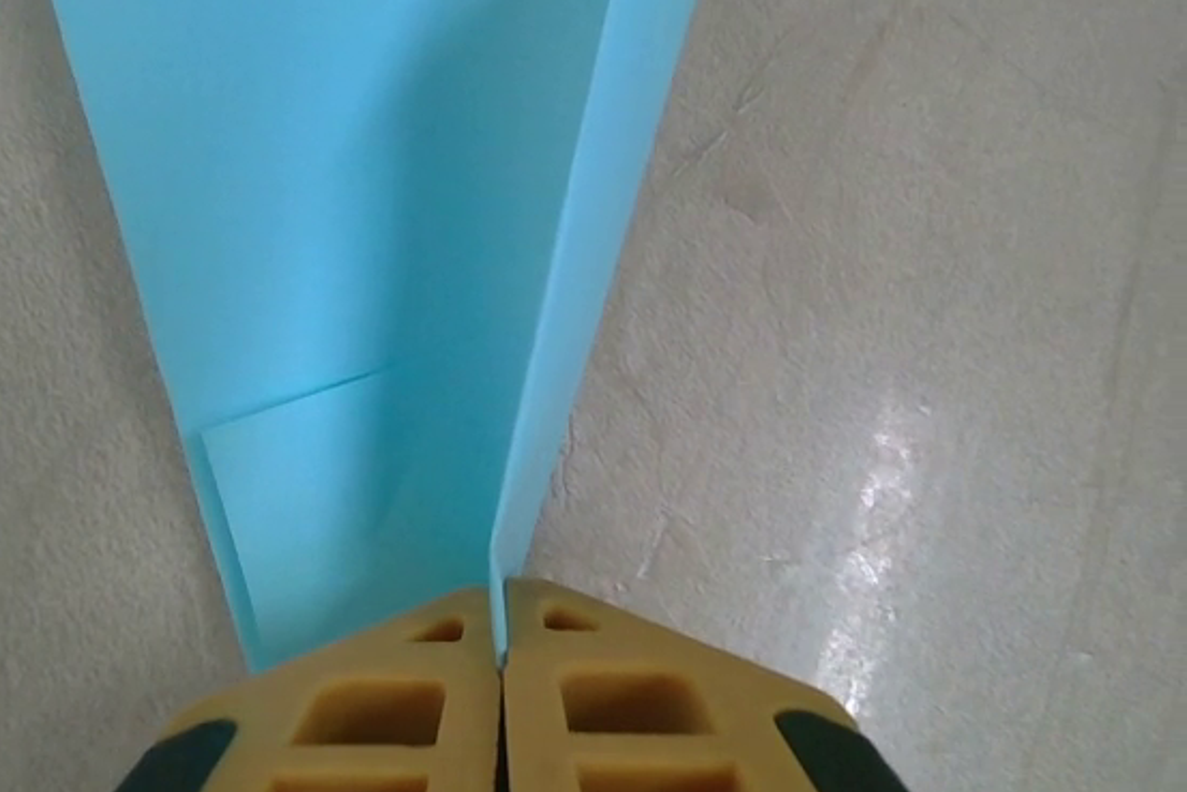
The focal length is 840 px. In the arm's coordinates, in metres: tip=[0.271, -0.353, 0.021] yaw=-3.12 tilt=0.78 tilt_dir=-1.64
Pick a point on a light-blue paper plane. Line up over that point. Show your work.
Light-blue paper plane: pixel (374, 37)
Where the gripper would land: (495, 616)
Gap right in the image ≈ -0.018 m
Gap up in the image ≈ 0.075 m
Image right, in the arm's axes = (cos(yaw), sin(yaw)) = (cos(-3.12), sin(-3.12)) = (-1.000, -0.022)
Image up, in the arm's axes = (-sin(yaw), cos(yaw)) = (0.022, -1.000)
Move = gap right * image right + gap up * image up = -0.018 * (-1.000, -0.022) + 0.075 * (0.022, -1.000) = (0.020, -0.075) m
New position = tip + move = (0.271, -0.353) + (0.020, -0.075) = (0.291, -0.428) m
Length of the move = sqrt(0.020^2 + (-0.075)^2) = 0.078 m
Lined up to begin with (within 0.02 m)? 0.078 >= 0.02, so no
